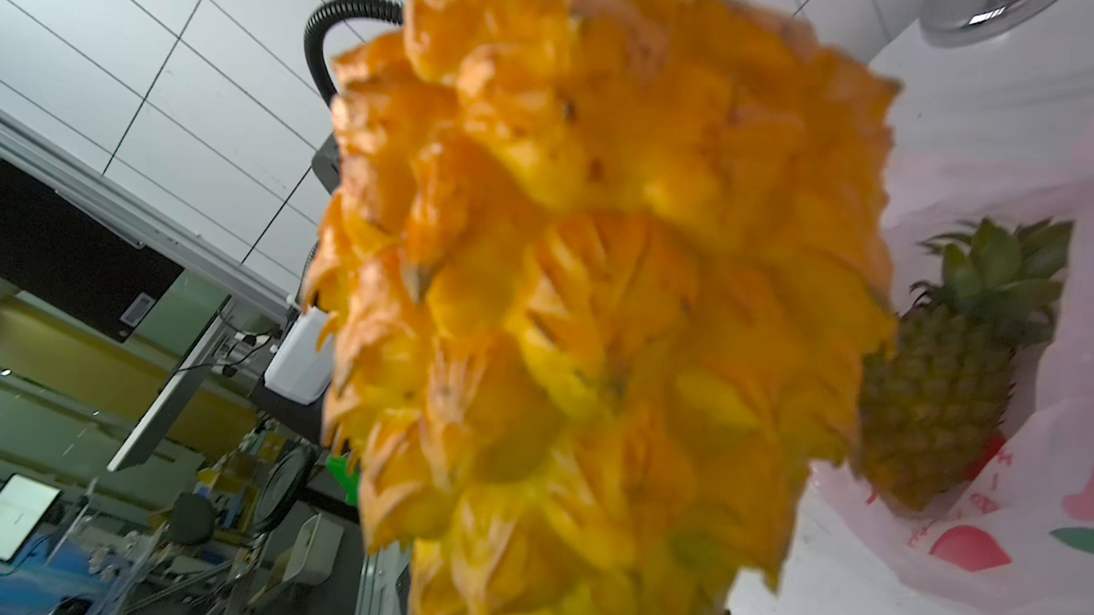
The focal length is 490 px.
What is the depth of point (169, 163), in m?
0.59
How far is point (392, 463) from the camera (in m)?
0.07
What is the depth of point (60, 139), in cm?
55.6
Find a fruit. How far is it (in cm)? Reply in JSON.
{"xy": [604, 312], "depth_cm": 5.8}
